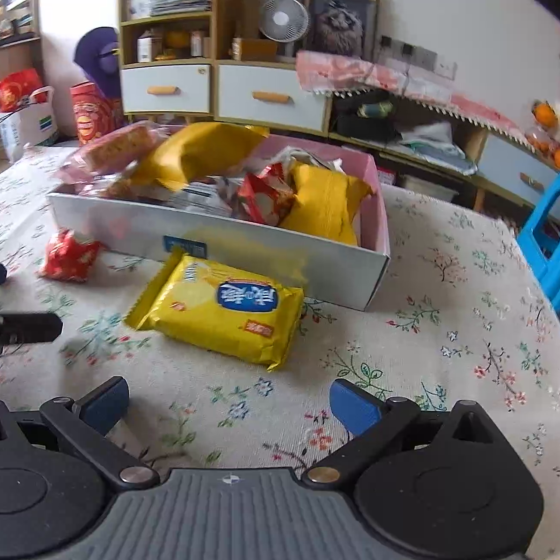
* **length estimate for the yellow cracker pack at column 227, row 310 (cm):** 8.6
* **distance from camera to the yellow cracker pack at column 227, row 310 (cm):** 16.6
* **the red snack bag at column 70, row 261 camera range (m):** 0.189
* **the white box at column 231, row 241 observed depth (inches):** 7.5
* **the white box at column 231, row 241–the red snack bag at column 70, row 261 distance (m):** 0.106
